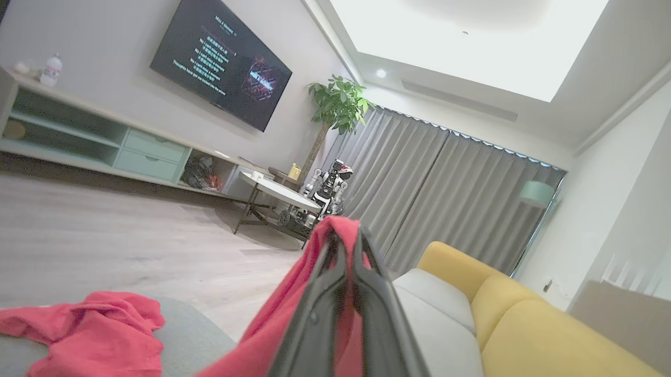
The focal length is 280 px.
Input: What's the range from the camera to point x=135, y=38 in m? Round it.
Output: 1.7 m or so.
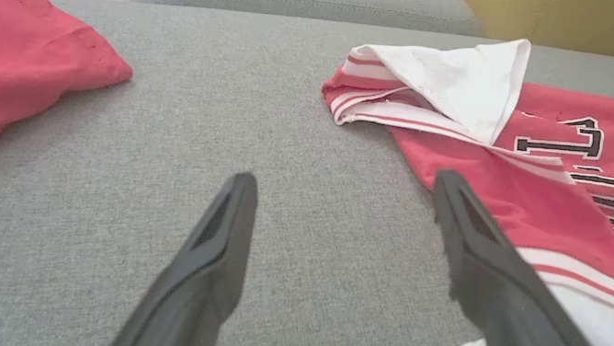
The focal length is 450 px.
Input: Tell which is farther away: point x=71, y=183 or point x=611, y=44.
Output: It's point x=611, y=44.
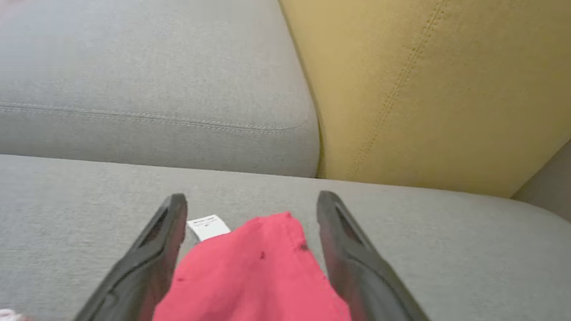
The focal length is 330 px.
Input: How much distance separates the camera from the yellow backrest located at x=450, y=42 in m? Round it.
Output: I'd say 0.3 m.
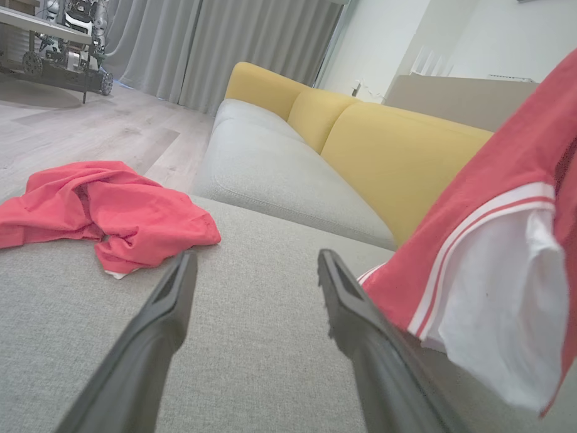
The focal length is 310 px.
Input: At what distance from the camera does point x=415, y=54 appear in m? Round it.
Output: It's about 1.8 m away.
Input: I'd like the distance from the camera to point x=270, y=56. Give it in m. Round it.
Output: It's 3.0 m away.
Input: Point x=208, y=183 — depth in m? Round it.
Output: I'd estimate 0.7 m.
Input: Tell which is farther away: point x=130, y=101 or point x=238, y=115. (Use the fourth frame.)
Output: Point x=130, y=101 is farther.
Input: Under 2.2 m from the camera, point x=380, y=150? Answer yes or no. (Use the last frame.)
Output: Yes.
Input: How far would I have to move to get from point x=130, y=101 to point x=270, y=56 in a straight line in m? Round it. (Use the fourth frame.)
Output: Estimated: 1.4 m.
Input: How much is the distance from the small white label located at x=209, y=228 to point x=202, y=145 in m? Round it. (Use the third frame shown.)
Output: roughly 0.2 m
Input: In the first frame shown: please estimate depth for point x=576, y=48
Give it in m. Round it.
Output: Point x=576, y=48 sits about 1.8 m away.
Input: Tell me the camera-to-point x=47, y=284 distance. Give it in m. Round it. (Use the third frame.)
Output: Roughly 0.2 m from the viewpoint.
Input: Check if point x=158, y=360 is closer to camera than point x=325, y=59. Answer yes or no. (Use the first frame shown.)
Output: Yes.
